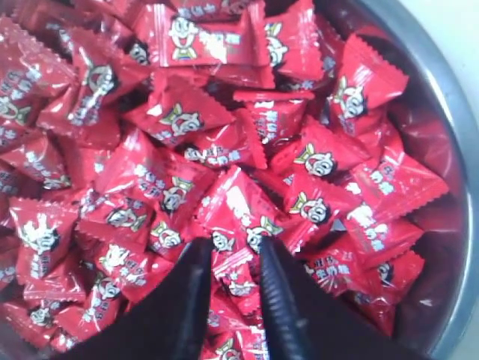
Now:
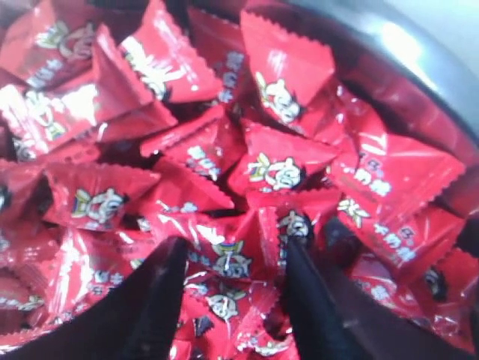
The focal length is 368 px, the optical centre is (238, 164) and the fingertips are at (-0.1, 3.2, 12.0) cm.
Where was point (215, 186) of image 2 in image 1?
[262, 147]
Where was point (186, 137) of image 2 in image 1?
[274, 101]
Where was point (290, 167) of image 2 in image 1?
[326, 160]
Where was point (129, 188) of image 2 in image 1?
[207, 119]
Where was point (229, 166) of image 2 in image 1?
[283, 139]
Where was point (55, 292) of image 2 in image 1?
[105, 177]
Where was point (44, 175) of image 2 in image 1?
[145, 82]
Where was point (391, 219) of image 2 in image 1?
[383, 214]
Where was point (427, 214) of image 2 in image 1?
[400, 221]
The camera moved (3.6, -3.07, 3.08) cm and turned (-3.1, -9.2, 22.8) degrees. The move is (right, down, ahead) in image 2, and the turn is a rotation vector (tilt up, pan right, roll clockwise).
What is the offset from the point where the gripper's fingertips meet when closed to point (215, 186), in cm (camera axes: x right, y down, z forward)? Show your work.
Same point in image 1: (262, 147)
Lens distortion: small
Corrected for the turn = (262, 147) rotated by (3.1, 9.2, -22.8) degrees = (308, 107)
Shift in x = 308 - 215 = 93 px
Pixels from centre = 308 - 238 = 70 px
Depth = (focal length · move right - pixels from centre · move ahead) / shift = (368 · 3.6 - 70 · 3.08) / 93 = (1324.8 - 215.6) / 93 = 1109.2 / 93 = 11.9 cm
Right of the camera = (x - centre x) · depth / focal length = (215 - 238) · 11.9 / 368 = -0.7 cm
Down from the camera = (y - centre y) · depth / focal length = (186 - 164) · 11.9 / 368 = 0.7 cm
Offset = (right, down, depth) - fingertips = (-0.7, 0.7, 11.9) - (-0.1, 3.2, 12.0) = (-0.6, -2.5, -0.1) cm
Between the fingers? no
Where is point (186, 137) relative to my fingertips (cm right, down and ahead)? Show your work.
Same point in image 1: (274, 101)
Lens distortion: small
Corrected for the turn = (274, 101) rotated by (3.1, 9.2, -22.8) degrees = (302, 58)
Shift in x = 302 - 186 = 116 px
Pixels from centre = 302 - 238 = 64 px
Depth = (focal length · move right - pixels from centre · move ahead) / shift = (368 · 3.6 - 64 · 3.08) / 116 = (1324.8 - 197.12) / 116 = 1127.68 / 116 = 9.7 cm
Right of the camera = (x - centre x) · depth / focal length = (186 - 238) · 9.7 / 368 = -1.4 cm
Down from the camera = (y - centre y) · depth / focal length = (137 - 164) · 9.7 / 368 = -0.7 cm
Offset = (right, down, depth) - fingertips = (-1.4, -0.7, 9.7) - (-0.1, 3.2, 12.0) = (-1.3, -3.9, -2.3) cm
Between the fingers? no
